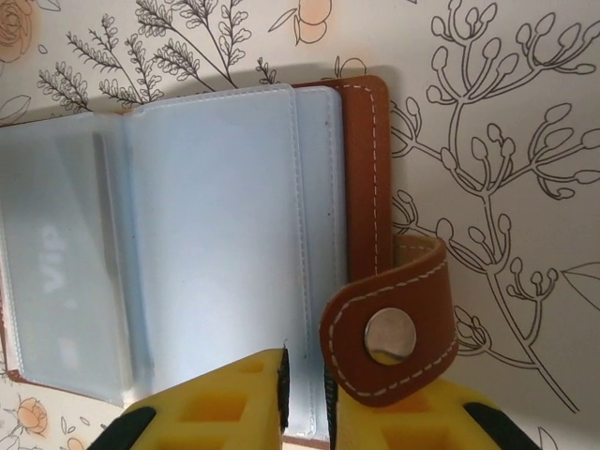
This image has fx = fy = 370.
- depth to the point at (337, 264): 3.7 in
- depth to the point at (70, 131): 4.5 in
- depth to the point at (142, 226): 4.5 in
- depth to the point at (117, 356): 4.8 in
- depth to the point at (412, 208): 3.7 in
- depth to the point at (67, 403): 5.9 in
